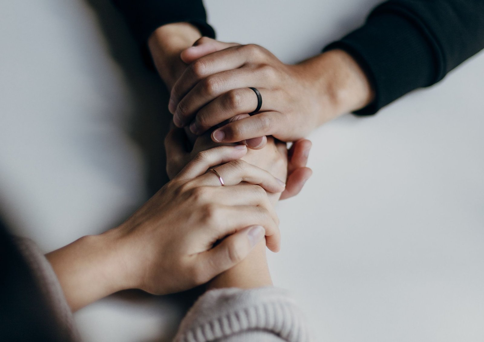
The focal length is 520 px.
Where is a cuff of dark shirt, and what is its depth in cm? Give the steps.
Position in the image: (390, 56)
Opposite edges: (371, 14), (407, 92)
Size in pixels = √((407 − 371)² + (92 − 14)²) = 86 px
Physical size ≈ 8.4 cm
Distance = focal length × physical size / size in pixels = 520 × 8.4 / 86 = 50.8 cm
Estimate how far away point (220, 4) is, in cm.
57.0
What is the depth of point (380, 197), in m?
0.45
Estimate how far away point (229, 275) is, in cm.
37.3
